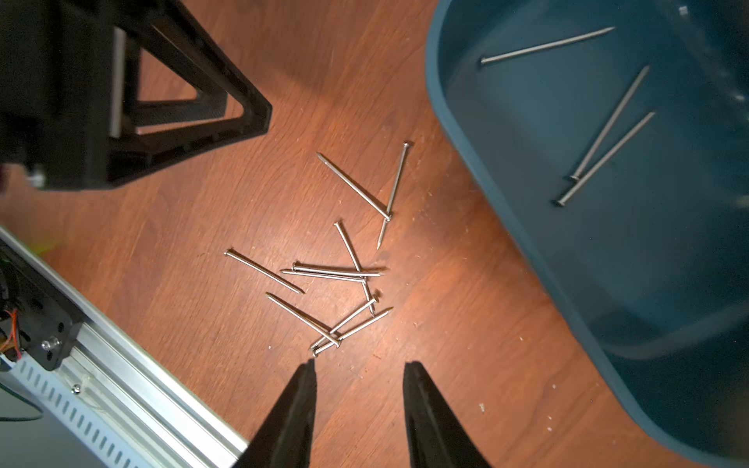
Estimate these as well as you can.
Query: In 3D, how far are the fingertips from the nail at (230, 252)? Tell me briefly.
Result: The gap is 170 mm.
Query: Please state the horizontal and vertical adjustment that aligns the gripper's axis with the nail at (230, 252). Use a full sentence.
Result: It's 113 mm left and 24 mm down in the gripper's frame.
